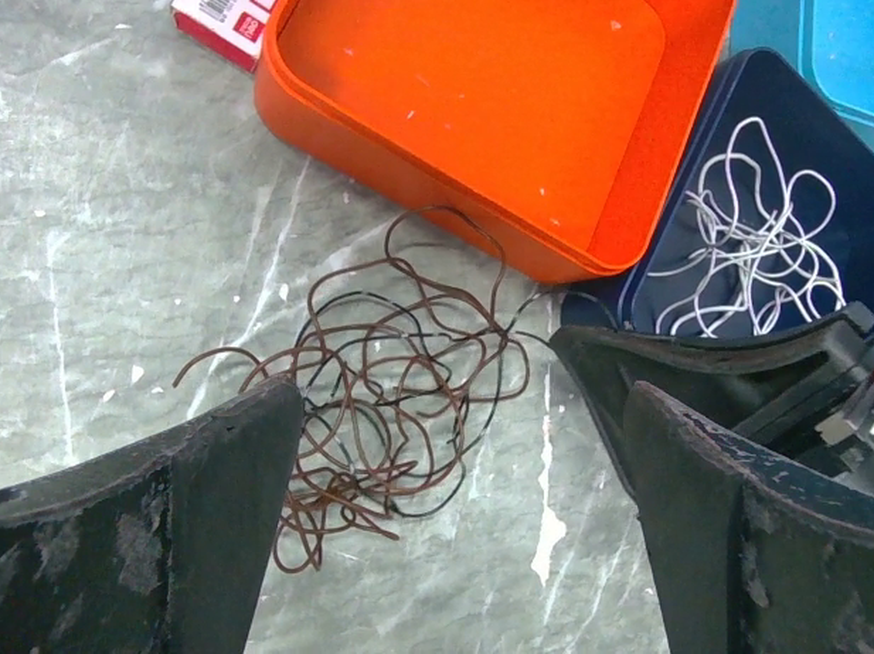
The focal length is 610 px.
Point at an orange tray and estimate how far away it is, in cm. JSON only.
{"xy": [493, 94], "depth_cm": 31.6}
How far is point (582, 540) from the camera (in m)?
0.33
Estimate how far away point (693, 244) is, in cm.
36.4
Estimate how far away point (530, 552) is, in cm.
31.7
